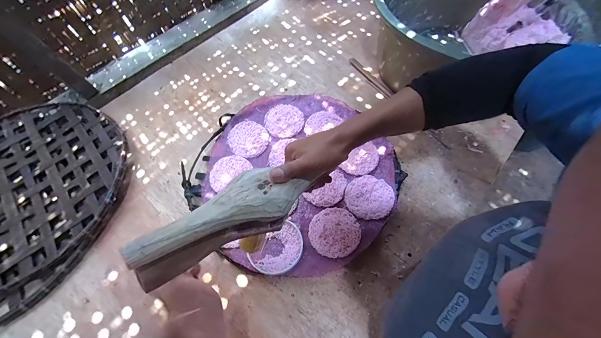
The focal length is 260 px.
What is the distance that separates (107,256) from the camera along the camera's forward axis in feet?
1.395

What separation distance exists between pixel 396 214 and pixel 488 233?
0.199 m

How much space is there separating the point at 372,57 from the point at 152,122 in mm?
530

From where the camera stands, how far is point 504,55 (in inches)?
11.78

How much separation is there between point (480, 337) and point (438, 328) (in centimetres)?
3.8

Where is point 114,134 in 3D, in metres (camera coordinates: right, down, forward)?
(-0.373, -0.069, 0.526)

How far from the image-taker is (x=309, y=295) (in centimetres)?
39.6

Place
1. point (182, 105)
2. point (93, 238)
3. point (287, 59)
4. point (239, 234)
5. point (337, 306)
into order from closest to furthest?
point (239, 234) → point (337, 306) → point (93, 238) → point (182, 105) → point (287, 59)

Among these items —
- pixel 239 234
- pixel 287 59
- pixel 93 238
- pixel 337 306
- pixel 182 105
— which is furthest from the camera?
pixel 287 59

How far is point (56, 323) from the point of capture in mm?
382

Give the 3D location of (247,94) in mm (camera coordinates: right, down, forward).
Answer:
(-120, -169, 593)

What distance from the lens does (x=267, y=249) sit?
16.65 inches

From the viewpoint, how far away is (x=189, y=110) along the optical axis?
0.579 m

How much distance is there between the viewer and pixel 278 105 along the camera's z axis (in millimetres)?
550

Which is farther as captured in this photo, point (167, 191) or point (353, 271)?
point (167, 191)

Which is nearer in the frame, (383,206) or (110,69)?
(383,206)

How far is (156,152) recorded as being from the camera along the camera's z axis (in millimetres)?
528

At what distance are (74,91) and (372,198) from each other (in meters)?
0.710

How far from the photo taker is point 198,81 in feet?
2.025

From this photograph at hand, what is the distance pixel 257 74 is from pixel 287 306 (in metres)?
0.495

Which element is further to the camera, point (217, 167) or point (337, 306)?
point (217, 167)

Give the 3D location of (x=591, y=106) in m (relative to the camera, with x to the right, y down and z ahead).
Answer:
(0.230, -0.050, 0.208)

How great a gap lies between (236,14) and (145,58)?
0.292 meters
